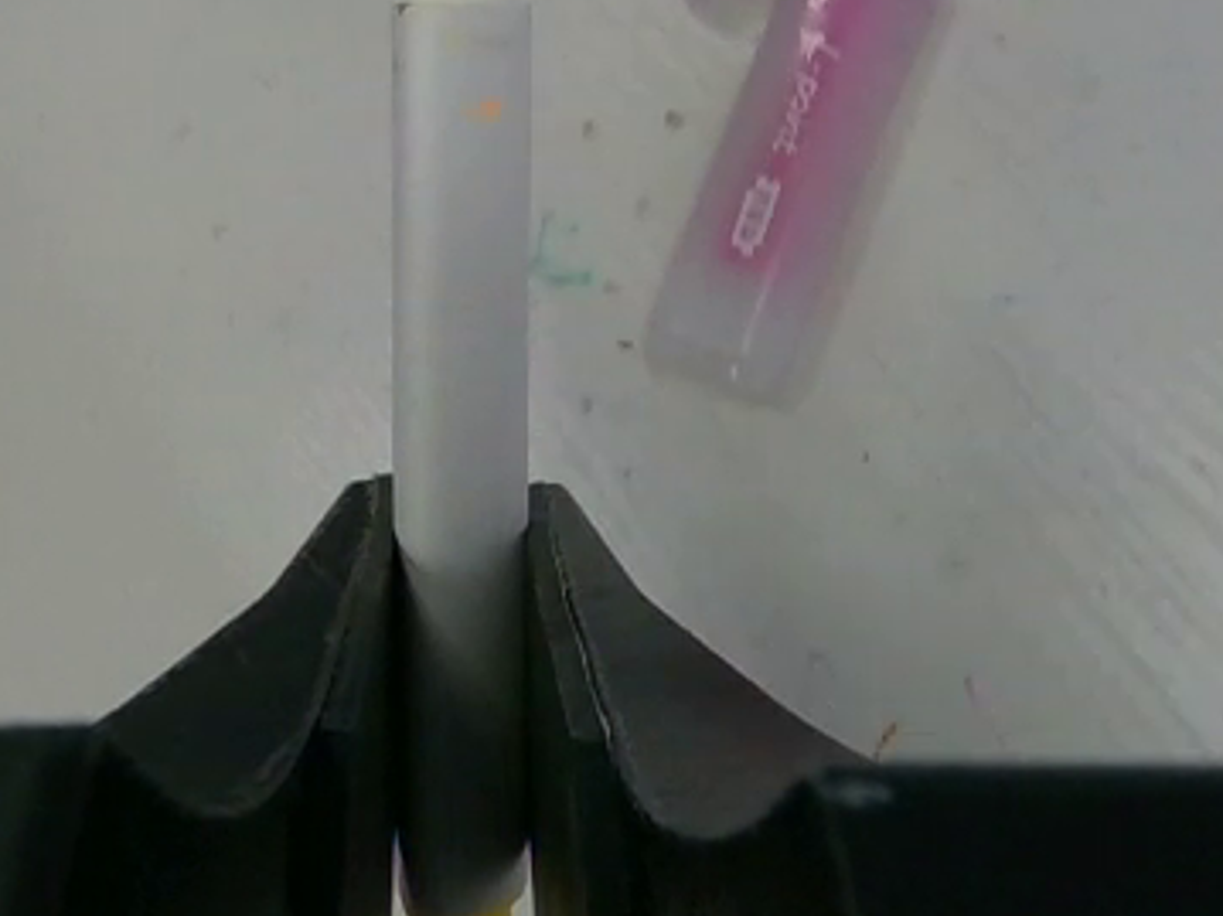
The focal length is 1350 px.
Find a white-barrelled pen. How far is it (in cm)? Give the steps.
Location: (465, 32)
Endpoints: (393, 364), (526, 364)
Size in the image = 526 - 393 = 133 px
Actual size ~ 1.2 cm
Distance = focal length * actual size / size in the image = 1350 * 1.2 / 133 = 12.2 cm
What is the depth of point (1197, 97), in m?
0.204
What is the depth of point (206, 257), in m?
0.265
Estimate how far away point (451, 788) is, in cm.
12.1
